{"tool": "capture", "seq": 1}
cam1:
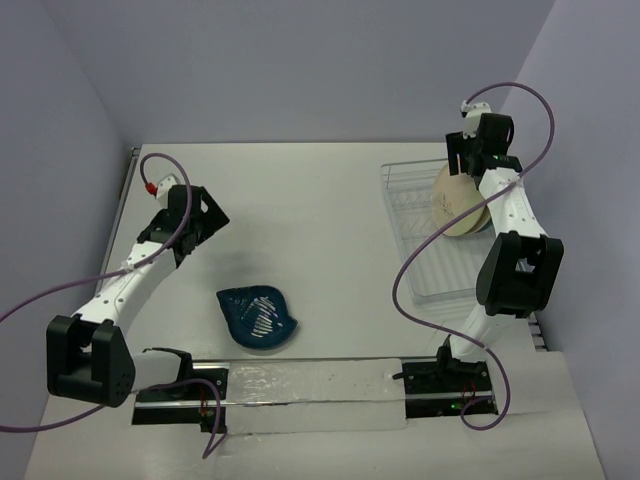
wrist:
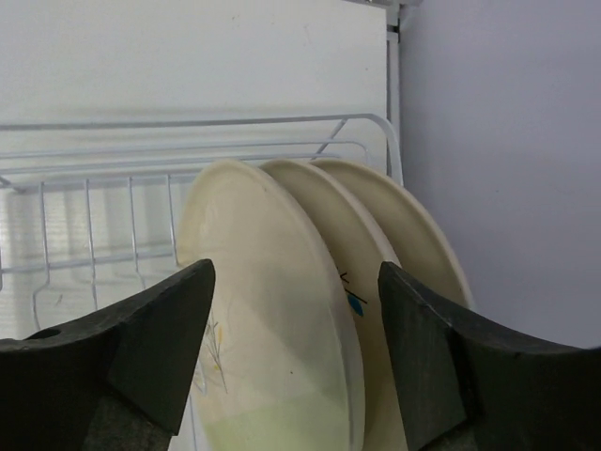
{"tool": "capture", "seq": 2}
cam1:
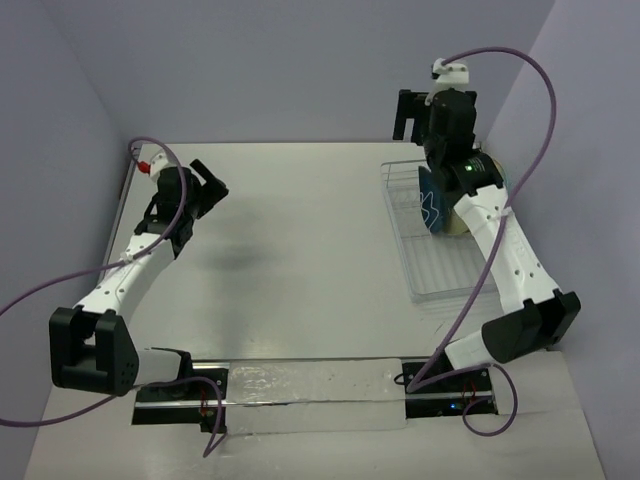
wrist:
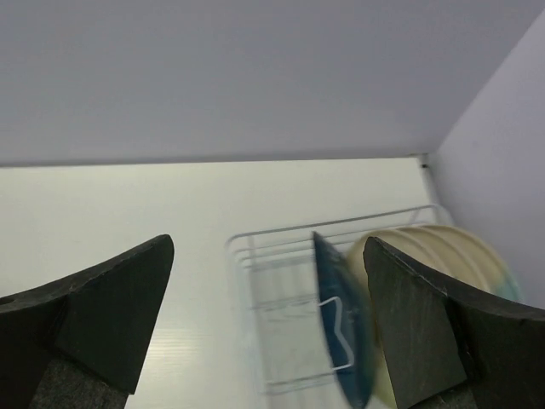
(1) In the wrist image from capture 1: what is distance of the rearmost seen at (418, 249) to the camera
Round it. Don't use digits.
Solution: Seven inches.
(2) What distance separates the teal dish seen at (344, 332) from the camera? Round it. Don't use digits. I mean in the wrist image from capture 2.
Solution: Sixteen inches.
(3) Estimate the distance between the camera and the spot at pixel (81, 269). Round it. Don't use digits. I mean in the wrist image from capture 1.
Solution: Twelve inches.
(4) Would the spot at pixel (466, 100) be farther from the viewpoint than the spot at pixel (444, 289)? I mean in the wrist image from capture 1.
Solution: Yep.
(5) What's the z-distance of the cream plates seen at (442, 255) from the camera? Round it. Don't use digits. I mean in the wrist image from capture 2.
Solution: Fifteen inches.
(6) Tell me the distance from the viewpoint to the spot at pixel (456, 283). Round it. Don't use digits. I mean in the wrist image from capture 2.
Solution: Four inches.
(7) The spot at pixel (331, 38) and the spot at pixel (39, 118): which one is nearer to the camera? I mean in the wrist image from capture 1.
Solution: The spot at pixel (39, 118).
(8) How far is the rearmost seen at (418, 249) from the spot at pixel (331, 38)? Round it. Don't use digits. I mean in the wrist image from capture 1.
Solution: Eleven inches.
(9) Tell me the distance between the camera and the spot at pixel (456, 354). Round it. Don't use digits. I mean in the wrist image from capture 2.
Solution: Three inches.
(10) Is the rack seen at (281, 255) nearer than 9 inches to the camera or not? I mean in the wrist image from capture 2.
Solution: Nope.
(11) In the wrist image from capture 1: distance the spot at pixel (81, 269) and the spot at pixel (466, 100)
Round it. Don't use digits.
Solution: Fourteen inches.
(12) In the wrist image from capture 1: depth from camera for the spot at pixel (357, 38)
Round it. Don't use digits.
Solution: Fifteen inches.
